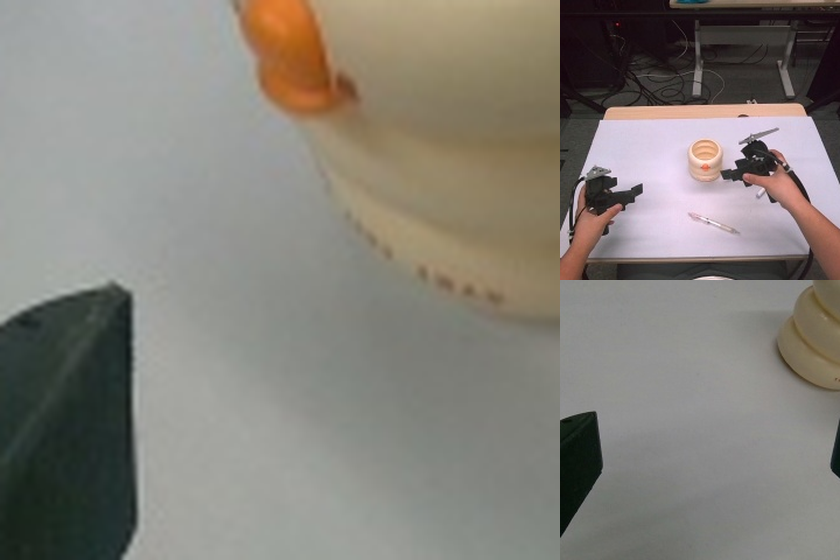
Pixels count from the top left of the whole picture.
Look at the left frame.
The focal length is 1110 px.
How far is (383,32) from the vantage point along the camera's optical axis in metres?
0.14

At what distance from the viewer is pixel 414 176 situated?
17.5cm

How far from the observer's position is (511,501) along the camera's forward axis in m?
0.21

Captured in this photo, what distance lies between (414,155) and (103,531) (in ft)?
0.32

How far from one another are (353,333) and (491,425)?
36mm

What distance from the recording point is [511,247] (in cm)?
18.9

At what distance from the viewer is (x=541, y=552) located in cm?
20.1

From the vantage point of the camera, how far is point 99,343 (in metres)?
0.09

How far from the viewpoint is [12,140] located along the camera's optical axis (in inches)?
11.20

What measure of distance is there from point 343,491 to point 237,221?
6.9 cm

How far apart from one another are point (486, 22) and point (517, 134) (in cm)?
2.1

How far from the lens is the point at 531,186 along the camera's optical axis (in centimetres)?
16.8

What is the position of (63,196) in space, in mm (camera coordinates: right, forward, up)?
(-52, 272, 20)

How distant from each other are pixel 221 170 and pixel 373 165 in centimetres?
8.7

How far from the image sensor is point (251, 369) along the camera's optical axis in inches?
9.29

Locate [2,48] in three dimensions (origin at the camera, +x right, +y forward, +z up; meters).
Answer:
(-0.073, 0.300, 0.061)

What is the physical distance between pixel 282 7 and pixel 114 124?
5.16 inches

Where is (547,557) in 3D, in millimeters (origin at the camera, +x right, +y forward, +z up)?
(49, 200, -51)
